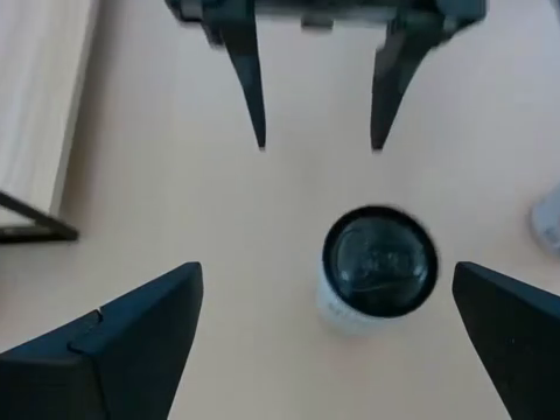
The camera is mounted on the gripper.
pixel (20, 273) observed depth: 34.4 cm
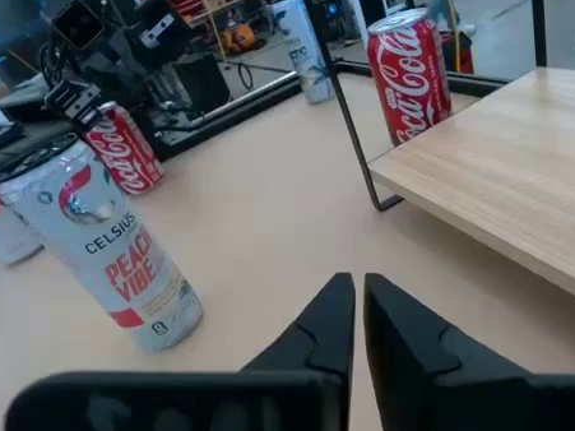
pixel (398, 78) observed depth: 37.6 cm
